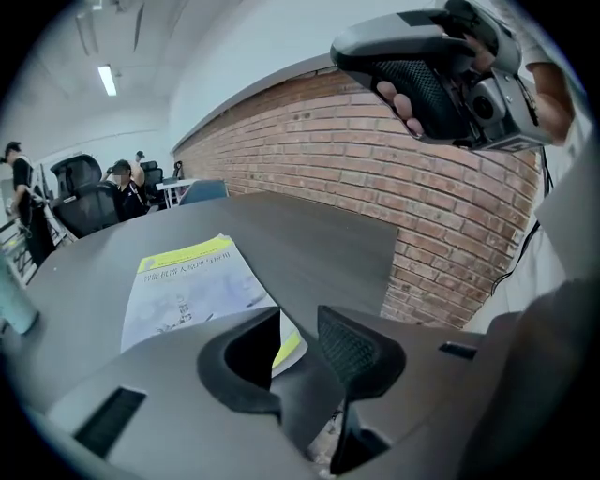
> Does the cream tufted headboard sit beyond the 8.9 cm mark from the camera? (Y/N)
I don't see the cream tufted headboard anywhere in the frame.
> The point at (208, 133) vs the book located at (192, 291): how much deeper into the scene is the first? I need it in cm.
Around 113.9 cm
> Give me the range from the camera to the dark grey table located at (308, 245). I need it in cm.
Around 33.5 cm
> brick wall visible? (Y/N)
Y
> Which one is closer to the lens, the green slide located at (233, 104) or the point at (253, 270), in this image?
I'd need a view that shows the green slide, and this one doesn't.
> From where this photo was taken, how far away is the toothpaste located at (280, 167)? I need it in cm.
I can't see the toothpaste here.
